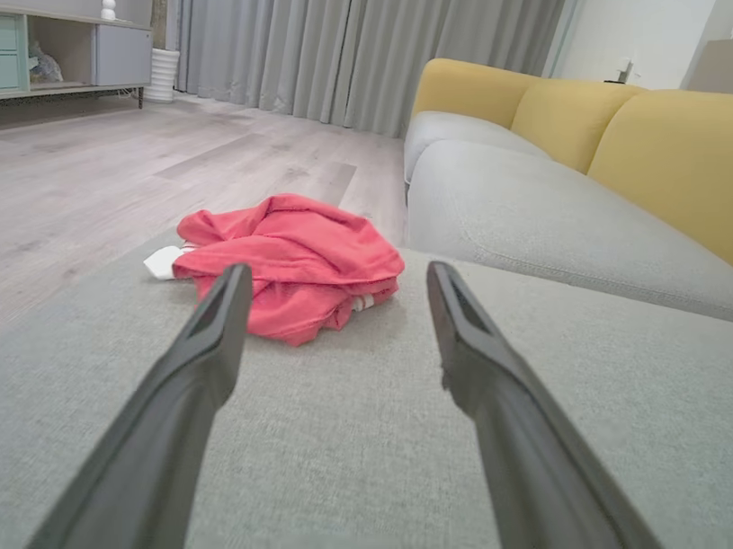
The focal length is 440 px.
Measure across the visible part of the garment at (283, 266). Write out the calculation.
True size ≈ 19.3 cm
Endpoints: (177, 228), (381, 302)
Size in pixels = √((381 - 177)² + (302 - 228)²) = 217 px
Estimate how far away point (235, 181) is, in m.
1.79
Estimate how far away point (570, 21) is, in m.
2.94
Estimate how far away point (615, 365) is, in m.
0.33
